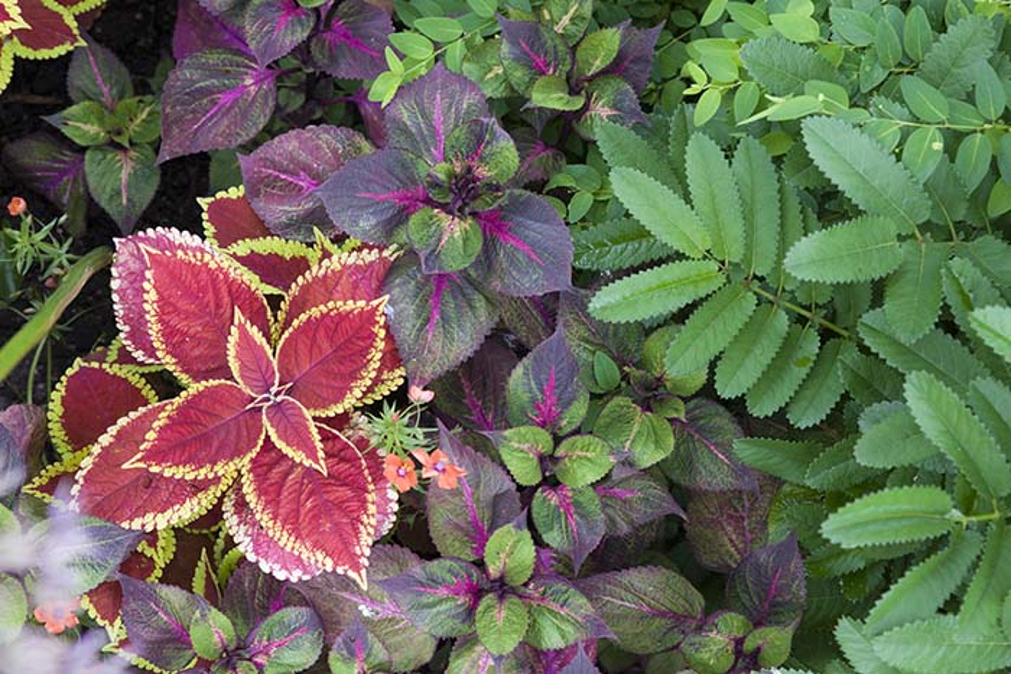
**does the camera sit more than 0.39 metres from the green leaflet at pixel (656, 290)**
yes

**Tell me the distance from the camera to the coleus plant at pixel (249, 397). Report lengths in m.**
0.662

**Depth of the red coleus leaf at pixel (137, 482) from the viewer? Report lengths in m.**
0.657

